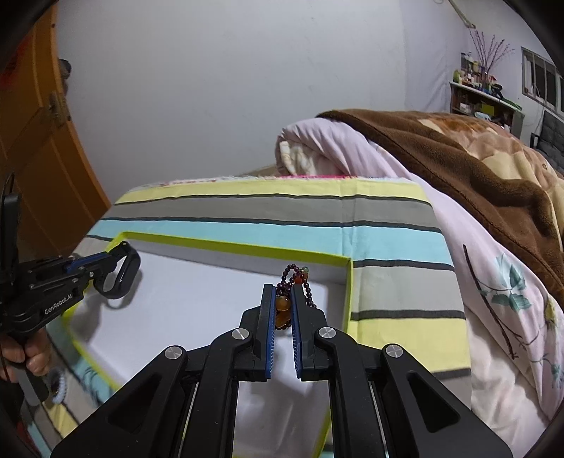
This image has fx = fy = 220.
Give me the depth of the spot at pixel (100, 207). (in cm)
77.0

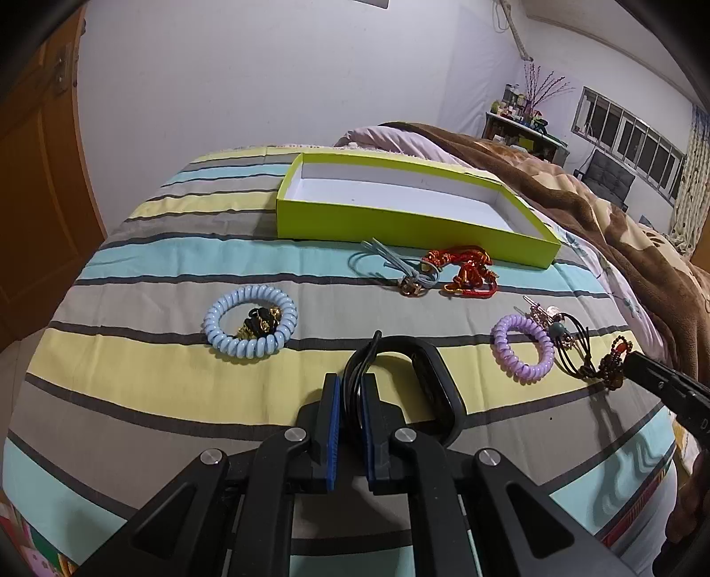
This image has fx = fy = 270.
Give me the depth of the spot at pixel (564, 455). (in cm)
10.6

